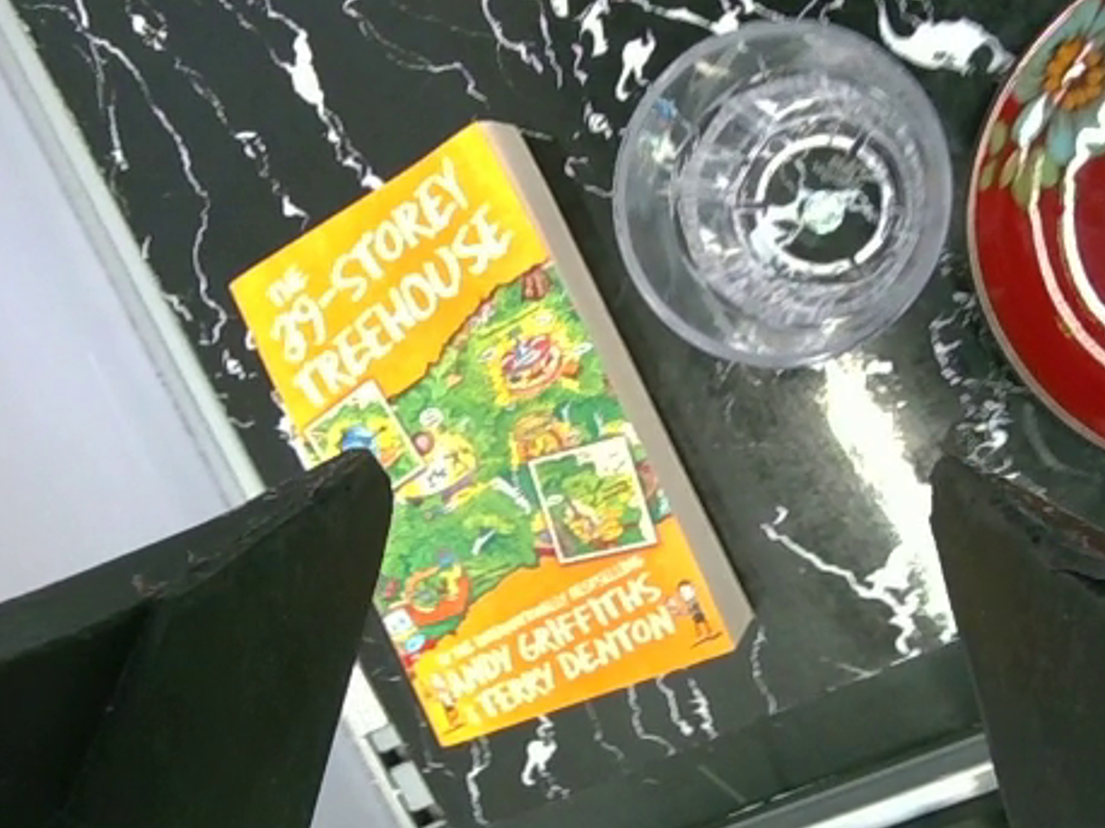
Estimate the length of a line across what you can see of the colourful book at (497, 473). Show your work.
Actual size ~ 19.6 cm
Edges: (364, 197), (603, 692)
Size in the image = sqrt((603 - 364)**2 + (692 - 197)**2) = 550 px
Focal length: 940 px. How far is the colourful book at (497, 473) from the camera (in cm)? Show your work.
Depth = focal length * actual size / size in the image = 940 * 19.6 / 550 = 33.5 cm
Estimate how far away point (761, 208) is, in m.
0.319
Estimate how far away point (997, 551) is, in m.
0.121
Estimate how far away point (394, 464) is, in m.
0.348
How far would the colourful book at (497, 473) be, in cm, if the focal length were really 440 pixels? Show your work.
Depth = focal length * actual size / size in the image = 440 * 19.6 / 550 = 15.7 cm
